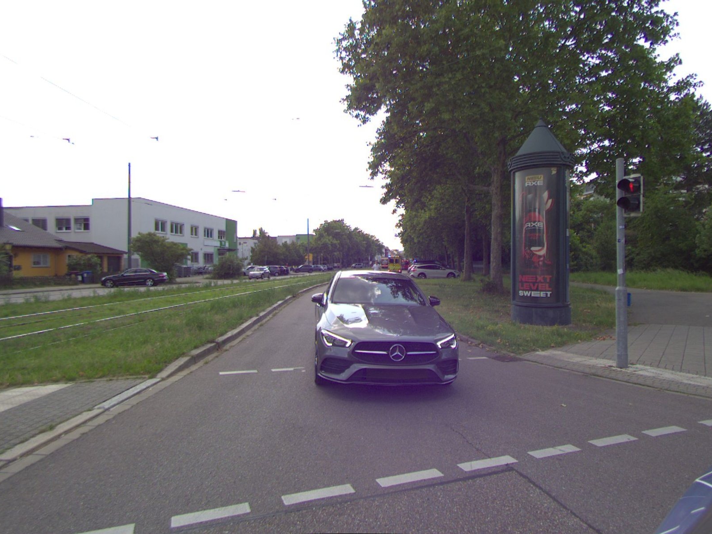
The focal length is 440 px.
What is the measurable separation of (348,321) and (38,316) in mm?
12560

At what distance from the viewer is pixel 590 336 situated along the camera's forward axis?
9784mm

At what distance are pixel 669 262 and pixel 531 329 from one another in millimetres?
29840

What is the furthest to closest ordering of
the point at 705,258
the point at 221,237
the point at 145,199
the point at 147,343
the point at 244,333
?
the point at 221,237 > the point at 145,199 > the point at 705,258 > the point at 244,333 > the point at 147,343

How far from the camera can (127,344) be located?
25.1 feet

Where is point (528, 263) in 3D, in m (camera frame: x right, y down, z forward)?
(4.57, -0.09, 11.70)

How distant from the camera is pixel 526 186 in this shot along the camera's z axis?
1169 cm

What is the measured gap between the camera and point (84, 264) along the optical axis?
127 ft

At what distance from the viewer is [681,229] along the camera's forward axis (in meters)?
35.1

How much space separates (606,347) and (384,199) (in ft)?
64.8

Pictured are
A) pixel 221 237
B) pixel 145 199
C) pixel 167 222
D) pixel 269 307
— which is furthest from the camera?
pixel 221 237

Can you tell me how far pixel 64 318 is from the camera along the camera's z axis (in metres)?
12.7

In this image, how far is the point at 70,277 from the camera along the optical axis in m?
35.6

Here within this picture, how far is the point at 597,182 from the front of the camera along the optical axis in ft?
55.4

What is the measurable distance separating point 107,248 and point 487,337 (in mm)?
50575

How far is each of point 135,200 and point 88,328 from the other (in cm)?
4718

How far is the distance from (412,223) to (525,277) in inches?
1232

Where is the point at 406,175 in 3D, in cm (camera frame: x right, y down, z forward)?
(266, -465, 2332)

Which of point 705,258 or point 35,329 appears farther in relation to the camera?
point 705,258

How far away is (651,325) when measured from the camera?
467 inches

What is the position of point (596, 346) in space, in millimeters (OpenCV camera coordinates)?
(4707, 1497, 8655)

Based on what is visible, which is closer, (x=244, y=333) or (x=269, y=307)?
(x=244, y=333)
